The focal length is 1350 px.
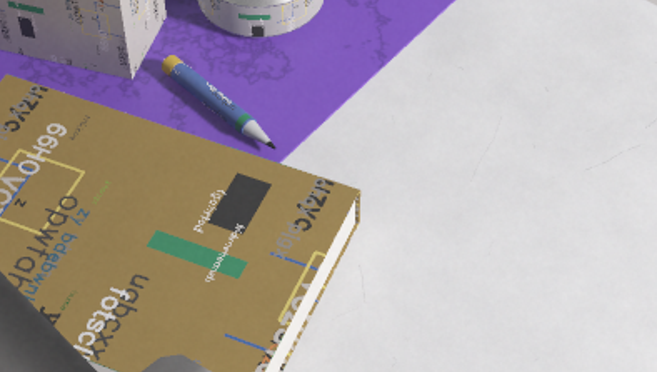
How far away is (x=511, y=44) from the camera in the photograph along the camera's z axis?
0.876 m

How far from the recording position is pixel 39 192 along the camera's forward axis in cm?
75.5

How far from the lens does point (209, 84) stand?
83.5 centimetres

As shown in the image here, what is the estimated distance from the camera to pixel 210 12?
87.3cm

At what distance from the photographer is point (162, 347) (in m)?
0.691

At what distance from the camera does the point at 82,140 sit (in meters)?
0.780

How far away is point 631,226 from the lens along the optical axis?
78.3 centimetres
